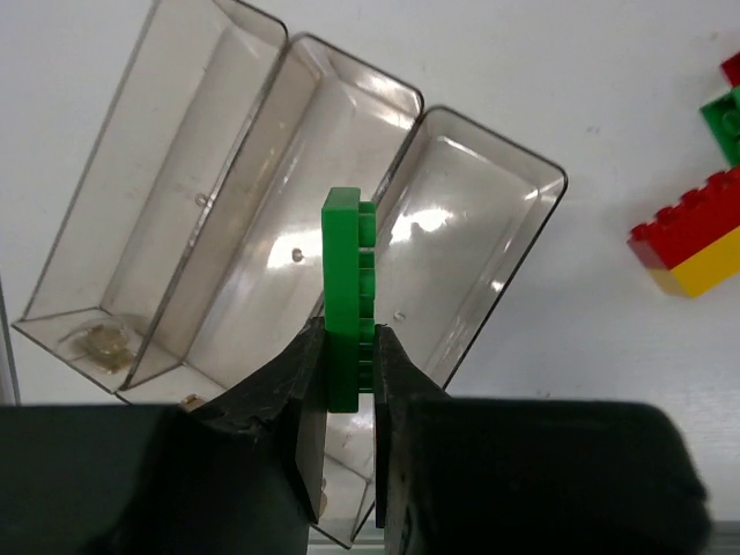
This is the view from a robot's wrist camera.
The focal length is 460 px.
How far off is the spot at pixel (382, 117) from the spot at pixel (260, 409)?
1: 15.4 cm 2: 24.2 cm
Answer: 2
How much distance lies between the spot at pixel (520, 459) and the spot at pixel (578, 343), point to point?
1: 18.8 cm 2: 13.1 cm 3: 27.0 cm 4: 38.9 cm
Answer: 3
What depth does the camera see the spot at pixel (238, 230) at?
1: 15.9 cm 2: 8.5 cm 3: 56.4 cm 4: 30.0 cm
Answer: 4
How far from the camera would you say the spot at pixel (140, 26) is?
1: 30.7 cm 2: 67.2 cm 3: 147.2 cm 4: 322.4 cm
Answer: 1
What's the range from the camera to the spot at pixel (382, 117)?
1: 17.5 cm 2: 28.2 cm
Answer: 2
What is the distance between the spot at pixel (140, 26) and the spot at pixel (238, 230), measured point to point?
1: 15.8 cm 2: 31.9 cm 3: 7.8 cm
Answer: 1
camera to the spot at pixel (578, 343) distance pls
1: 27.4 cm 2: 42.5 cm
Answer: 1
